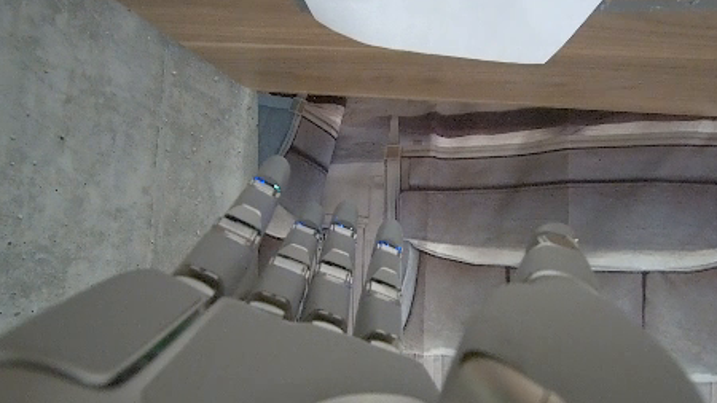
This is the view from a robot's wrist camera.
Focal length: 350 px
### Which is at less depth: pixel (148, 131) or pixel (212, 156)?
Pixel (148, 131) is closer to the camera.

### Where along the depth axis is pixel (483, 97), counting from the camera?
Estimated at 0.547 m.

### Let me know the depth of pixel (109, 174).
Looks like 0.439 m.

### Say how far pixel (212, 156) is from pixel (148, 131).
I get 0.123 m.

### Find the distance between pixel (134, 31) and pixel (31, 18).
Somewhere around 0.112 m.

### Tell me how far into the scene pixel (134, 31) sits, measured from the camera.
Somewhere near 0.463 m.

